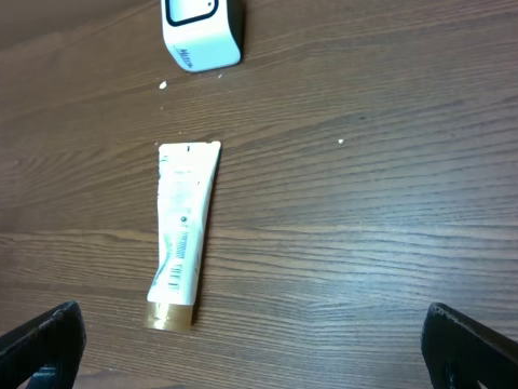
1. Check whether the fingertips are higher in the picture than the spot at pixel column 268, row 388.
Yes.
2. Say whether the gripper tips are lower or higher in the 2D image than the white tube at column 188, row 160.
In the 2D image, the gripper tips appear lower than the white tube at column 188, row 160.
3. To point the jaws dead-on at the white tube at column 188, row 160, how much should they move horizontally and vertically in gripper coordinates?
It's 7.8 cm left and 6.7 cm down.
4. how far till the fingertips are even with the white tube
That'd be 32.4 cm.
